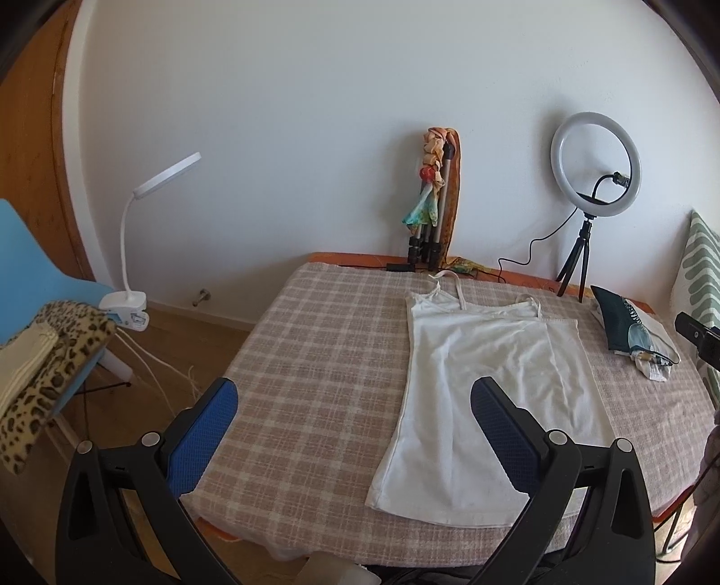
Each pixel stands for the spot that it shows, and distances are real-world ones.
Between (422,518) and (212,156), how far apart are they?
0.895 metres

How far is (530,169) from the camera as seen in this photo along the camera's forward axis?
0.505 meters

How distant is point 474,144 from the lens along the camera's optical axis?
0.512 m

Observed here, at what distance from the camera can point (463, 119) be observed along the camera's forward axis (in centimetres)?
48.3

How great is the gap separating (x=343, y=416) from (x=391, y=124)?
58.2 centimetres

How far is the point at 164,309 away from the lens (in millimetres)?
1058

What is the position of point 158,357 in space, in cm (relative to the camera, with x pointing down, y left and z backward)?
(22.6, 75.6, -85.4)

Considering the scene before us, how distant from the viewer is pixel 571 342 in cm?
41.6

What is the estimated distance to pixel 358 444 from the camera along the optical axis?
0.297 meters

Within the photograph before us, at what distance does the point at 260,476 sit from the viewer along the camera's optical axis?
0.256m

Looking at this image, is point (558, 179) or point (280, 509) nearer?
point (280, 509)

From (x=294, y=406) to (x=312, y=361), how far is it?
0.277 ft

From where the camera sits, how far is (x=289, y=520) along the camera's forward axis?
213 millimetres

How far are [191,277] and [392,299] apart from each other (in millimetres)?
791

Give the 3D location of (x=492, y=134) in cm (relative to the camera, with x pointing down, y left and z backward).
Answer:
(-36.9, -31.0, -48.6)

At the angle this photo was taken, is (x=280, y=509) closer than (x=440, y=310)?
Yes

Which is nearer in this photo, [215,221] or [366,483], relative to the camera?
[366,483]

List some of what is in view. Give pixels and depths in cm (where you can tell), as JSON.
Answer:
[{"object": "white clamp lamp", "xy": [126, 301], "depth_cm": 40.0}, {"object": "leopard-print fabric", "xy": [49, 365]}]
